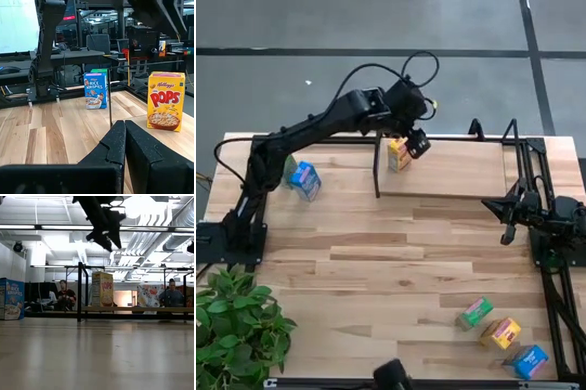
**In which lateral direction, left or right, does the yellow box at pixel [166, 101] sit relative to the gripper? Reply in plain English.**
Right.

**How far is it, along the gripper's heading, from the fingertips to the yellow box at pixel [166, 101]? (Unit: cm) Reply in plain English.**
Close to 26.0 cm.

